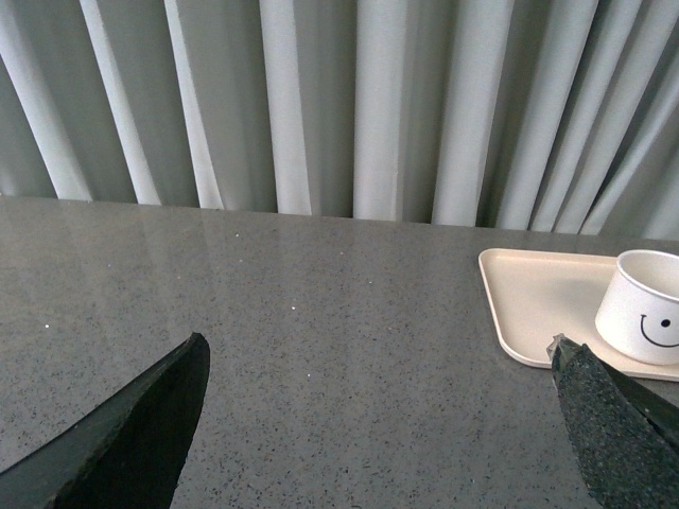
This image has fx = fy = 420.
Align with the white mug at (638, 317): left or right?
Right.

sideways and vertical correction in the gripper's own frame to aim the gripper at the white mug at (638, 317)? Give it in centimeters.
27.8 centimeters to the right / 17.8 centimeters down.

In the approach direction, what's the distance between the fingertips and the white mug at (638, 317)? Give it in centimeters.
24.2 centimeters.

